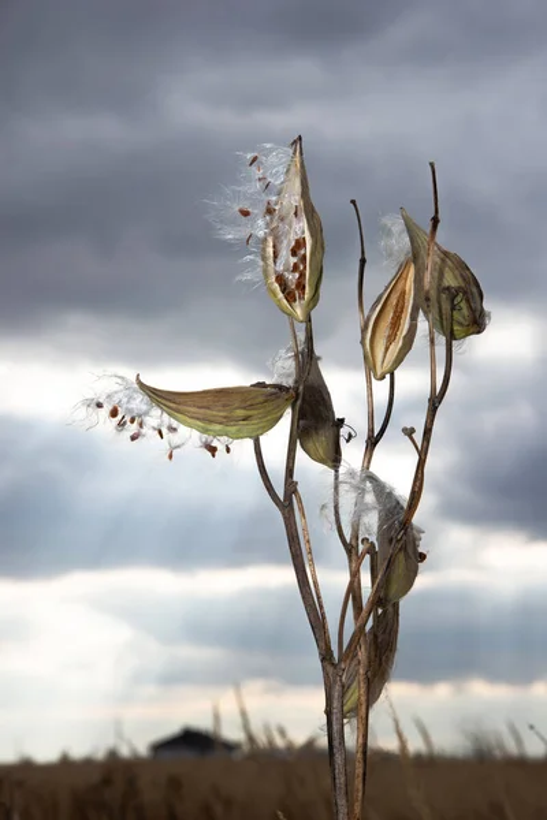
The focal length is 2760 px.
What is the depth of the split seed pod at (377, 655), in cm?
148.0
